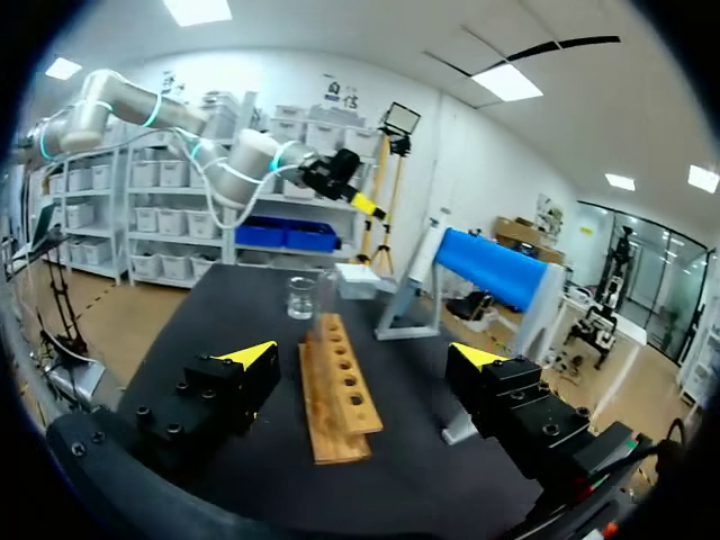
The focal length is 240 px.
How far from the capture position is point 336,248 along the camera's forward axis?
2.10 m

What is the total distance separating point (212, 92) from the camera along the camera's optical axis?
4.172ft

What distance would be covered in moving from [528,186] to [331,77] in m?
3.38

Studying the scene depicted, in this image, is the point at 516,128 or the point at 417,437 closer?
the point at 417,437

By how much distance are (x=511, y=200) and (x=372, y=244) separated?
93.25 inches

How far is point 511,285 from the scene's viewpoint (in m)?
0.27

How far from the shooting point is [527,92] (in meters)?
1.55

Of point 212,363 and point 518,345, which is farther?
point 518,345

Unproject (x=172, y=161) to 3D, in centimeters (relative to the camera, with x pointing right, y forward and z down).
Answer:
(-163.9, 138.9, -86.3)

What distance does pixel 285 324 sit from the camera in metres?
0.49

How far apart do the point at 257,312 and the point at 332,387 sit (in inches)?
12.78

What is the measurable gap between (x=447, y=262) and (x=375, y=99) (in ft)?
8.21

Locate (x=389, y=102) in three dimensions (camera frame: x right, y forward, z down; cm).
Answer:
(27.9, 220.8, -177.8)

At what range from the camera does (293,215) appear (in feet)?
7.73

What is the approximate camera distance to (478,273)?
0.32 meters

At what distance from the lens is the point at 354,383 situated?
0.872 ft

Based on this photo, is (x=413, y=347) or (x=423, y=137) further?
(x=423, y=137)

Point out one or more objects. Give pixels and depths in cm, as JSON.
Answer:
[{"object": "rack", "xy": [336, 388], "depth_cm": 24.5}]
